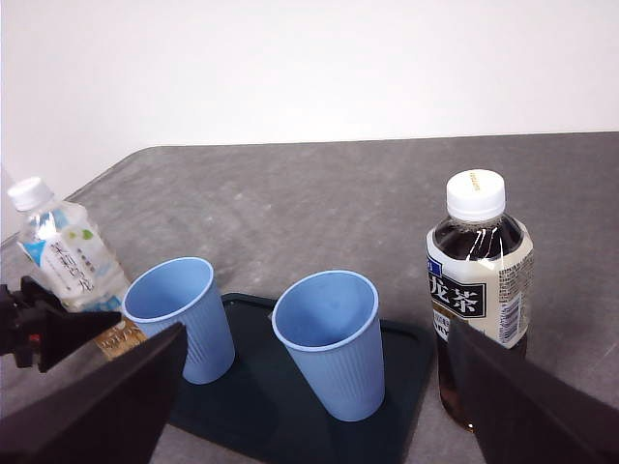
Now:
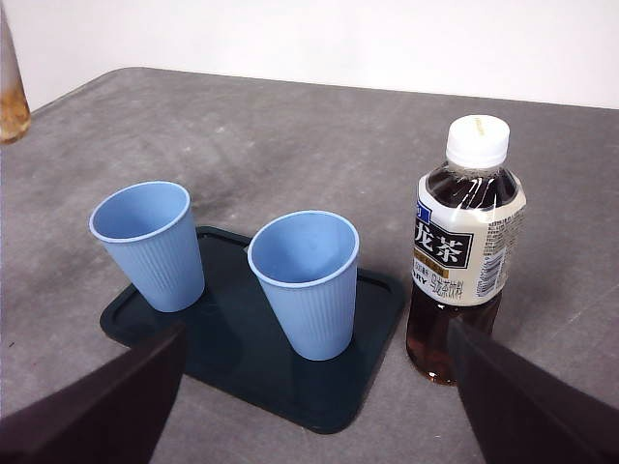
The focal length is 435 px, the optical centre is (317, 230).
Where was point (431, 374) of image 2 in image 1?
[470, 425]
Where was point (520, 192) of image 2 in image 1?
[526, 238]
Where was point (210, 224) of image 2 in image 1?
[236, 291]
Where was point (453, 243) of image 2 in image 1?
[467, 293]
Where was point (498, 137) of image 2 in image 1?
[494, 190]
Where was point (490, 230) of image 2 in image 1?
[502, 278]
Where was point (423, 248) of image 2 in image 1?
[440, 301]
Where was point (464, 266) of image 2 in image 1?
[483, 315]
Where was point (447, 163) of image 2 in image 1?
[450, 218]
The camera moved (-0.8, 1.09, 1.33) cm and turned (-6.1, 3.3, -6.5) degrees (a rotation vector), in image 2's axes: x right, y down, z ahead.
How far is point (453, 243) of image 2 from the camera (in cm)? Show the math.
Same point in image 1: (467, 293)
Lens distortion: small
With the camera's turn undone = (467, 293) rotated by (6.1, -3.3, 6.5) degrees = (433, 260)
Shift in x = 433 - 453 = -20 px
Pixels from centre = 433 - 317 = 116 px
Depth = (focal length * move right - pixels from centre * move ahead) / shift = (435 * (-0.8) - 116 * 1.33) / (-20) = (-348 - 154.28) / (-20) = -502.28 / (-20) = 25.1 cm
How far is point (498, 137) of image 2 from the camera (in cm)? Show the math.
Same point in image 1: (494, 190)
Lens distortion: small
With the camera's turn undone = (494, 190) rotated by (6.1, -3.3, 6.5) degrees = (473, 163)
Shift in y = 163 - 137 = 26 px
Pixels from centre = 163 - 230 = -67 px
Depth = (focal length * move down - pixels from centre * move ahead) / shift = (435 * 1.09 - (-67) * 1.33) / 26 = (474.15 - (-89.11)) / 26 = 563.26 / 26 = 21.7 cm
